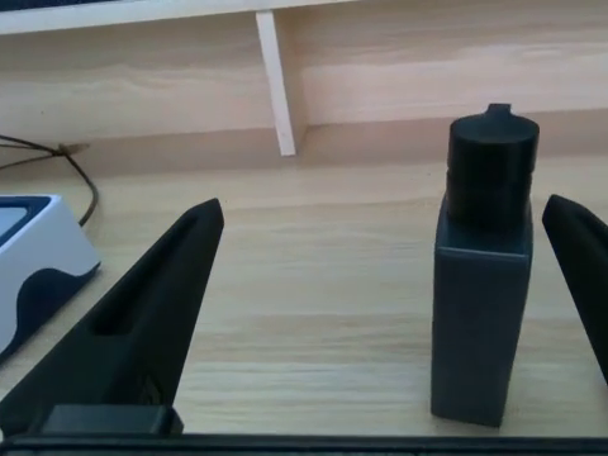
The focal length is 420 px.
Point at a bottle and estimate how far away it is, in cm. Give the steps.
Pixel: (484, 316)
Edge pixels: (435, 262), (531, 267)
Size in pixels = √((531 − 435)² + (267 − 262)²) = 96 px
True size ≈ 3.2 cm
Distance from the camera = focal length × true size / size in pixels = 420 × 3.2 / 96 = 14.0 cm
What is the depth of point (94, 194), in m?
0.439
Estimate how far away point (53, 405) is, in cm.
6.1
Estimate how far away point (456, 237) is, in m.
0.147
